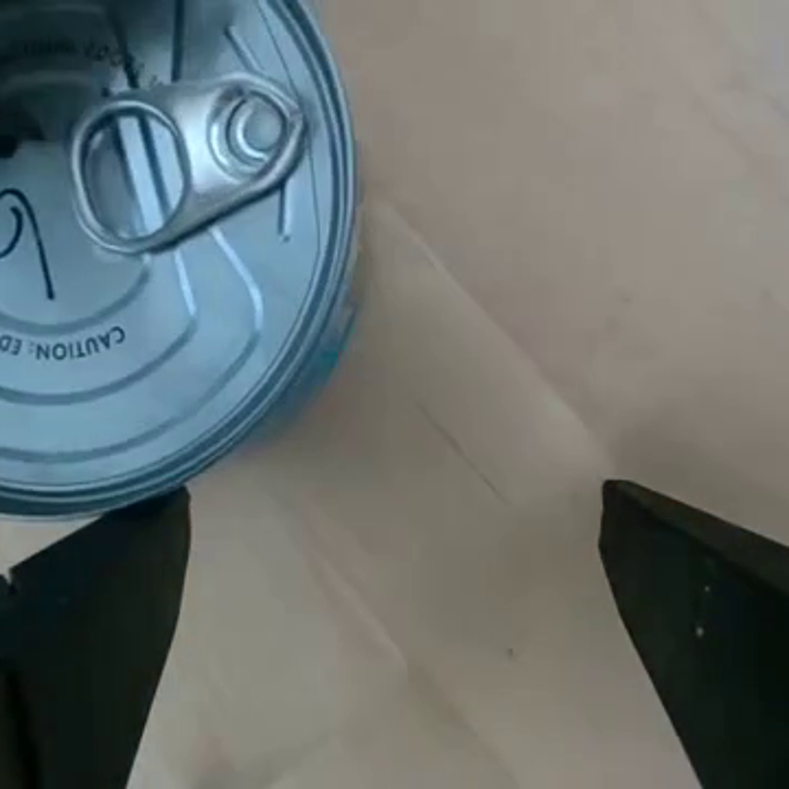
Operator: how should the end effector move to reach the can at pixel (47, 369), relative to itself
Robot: 5.2 cm left; 2.3 cm up; 0.1 cm forward
